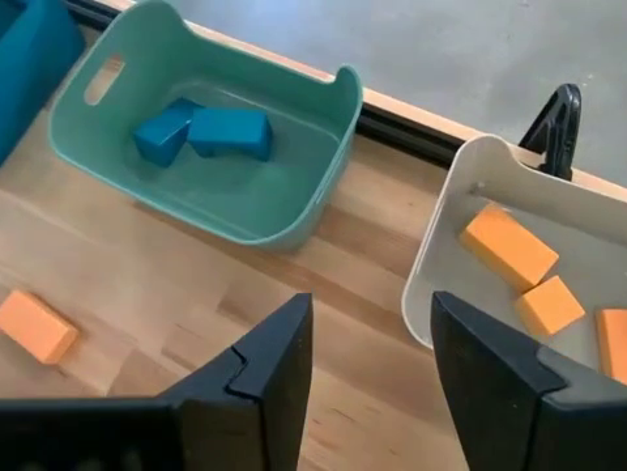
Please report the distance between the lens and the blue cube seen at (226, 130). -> 13.3 in
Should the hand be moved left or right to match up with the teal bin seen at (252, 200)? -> left
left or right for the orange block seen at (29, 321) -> left
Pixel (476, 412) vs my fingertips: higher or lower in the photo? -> lower
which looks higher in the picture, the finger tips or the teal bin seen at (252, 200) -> the teal bin seen at (252, 200)
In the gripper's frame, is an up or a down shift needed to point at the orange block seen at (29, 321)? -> down
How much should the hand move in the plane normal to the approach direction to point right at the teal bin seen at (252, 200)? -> 3.2 in left; 1.6 in down
